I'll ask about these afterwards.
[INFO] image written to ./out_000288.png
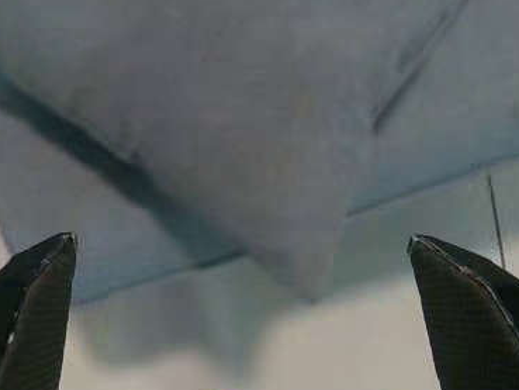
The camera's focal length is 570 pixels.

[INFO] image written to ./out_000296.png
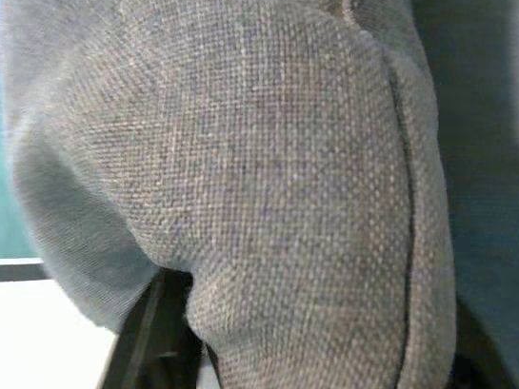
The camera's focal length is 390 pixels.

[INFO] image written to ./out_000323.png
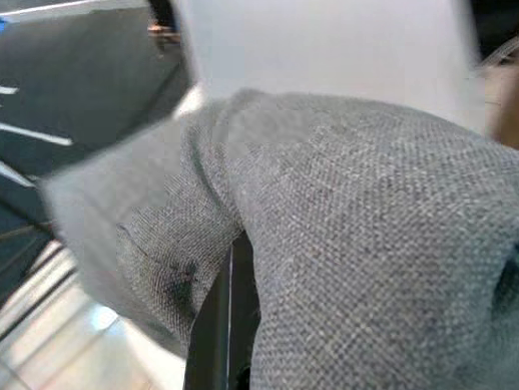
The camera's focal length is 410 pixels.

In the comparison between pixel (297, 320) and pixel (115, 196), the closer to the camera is pixel (297, 320).
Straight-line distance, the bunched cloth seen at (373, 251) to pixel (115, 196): 3 in.
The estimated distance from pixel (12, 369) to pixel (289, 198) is 56 in.
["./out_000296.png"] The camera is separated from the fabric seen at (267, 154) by 2 in.
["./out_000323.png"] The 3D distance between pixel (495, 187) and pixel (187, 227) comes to 3 in.
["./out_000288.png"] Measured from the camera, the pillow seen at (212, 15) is 12 in away.
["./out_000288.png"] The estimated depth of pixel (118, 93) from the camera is 13 in.
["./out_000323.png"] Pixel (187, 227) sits 4 in from the camera.
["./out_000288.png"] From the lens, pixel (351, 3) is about 13 in away.
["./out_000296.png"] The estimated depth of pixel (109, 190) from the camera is 3 in.
